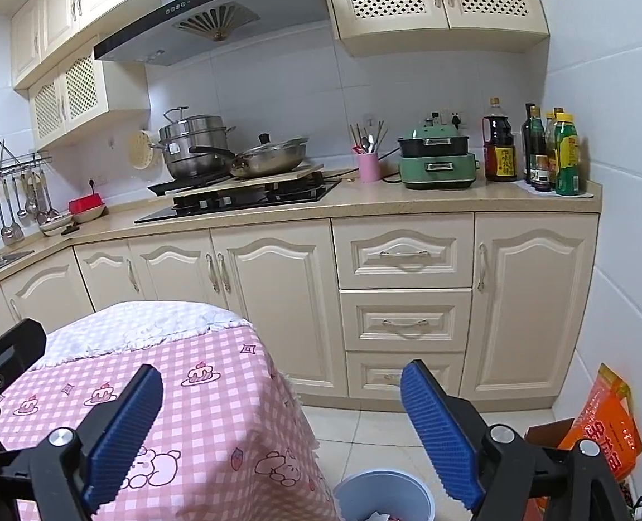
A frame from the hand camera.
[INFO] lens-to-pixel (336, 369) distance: 1.16m.
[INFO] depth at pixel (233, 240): 1.07m.
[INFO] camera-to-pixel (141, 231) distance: 1.15m.
